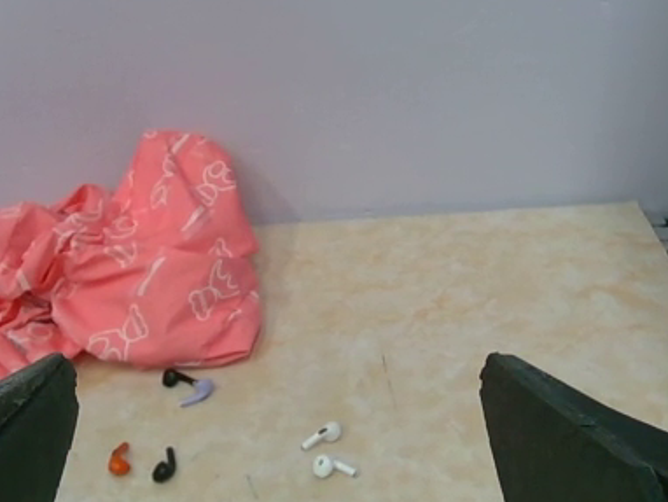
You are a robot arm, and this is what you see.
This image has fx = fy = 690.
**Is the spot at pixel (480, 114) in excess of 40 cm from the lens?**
Yes

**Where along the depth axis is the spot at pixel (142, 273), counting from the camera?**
60.2 cm

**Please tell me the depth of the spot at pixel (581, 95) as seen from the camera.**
71.1 cm

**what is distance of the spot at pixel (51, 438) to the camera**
12.9 cm

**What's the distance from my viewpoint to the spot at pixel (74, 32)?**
71.0 cm

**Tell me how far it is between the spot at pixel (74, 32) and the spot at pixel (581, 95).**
52.8 cm

